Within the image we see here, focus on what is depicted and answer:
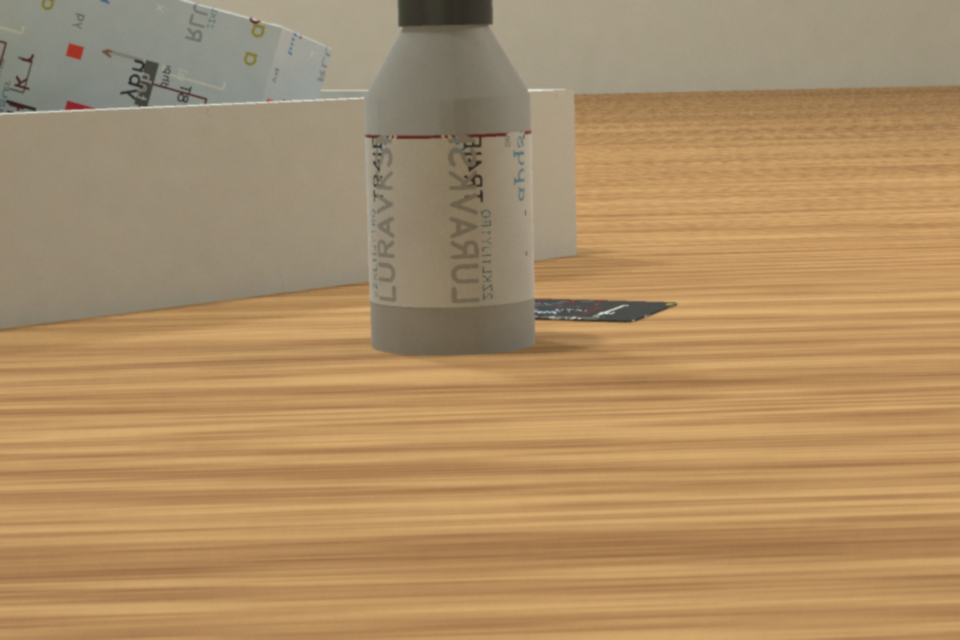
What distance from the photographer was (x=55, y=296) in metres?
0.764

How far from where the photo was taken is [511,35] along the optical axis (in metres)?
4.262

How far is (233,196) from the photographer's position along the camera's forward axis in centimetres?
82.0

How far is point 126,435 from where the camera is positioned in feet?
1.744

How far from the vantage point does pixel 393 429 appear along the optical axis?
0.531 meters

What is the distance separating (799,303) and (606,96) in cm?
330.0

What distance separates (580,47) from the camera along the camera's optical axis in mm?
4271

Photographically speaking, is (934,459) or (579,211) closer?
(934,459)

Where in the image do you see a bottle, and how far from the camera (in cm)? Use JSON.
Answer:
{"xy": [449, 188], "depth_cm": 65.1}

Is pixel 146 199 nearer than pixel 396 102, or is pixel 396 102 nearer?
pixel 396 102

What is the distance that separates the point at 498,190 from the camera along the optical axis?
0.656 metres

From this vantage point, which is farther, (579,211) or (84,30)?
(579,211)

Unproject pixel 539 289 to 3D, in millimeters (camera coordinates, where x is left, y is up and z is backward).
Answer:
(-23, 12, -833)

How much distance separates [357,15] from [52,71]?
3.378 meters

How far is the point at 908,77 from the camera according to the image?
4.308 metres

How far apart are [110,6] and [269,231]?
0.137 meters

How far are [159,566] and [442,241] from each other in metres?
0.272

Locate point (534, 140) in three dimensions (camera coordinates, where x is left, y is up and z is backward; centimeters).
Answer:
(-2.4, 7.9, -94.1)
